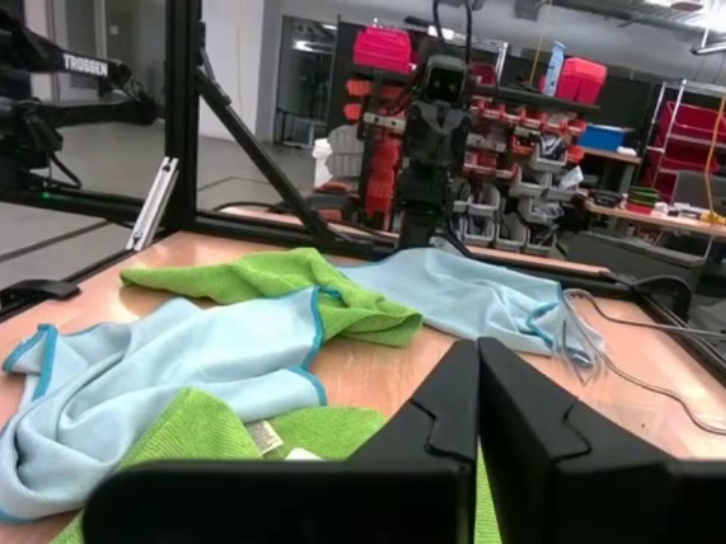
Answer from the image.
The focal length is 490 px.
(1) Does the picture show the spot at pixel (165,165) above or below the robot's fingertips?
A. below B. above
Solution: B. above
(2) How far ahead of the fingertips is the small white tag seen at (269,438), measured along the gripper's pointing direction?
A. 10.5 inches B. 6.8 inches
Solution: B. 6.8 inches
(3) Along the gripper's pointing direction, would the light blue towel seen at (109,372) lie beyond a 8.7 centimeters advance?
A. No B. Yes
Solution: B. Yes
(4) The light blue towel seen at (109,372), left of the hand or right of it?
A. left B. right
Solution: A. left
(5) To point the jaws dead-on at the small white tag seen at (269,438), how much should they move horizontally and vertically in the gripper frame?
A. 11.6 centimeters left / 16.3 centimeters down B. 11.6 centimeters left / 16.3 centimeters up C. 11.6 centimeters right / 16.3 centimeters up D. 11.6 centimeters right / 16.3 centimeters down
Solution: A. 11.6 centimeters left / 16.3 centimeters down
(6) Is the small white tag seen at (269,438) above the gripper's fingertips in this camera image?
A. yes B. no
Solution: B. no
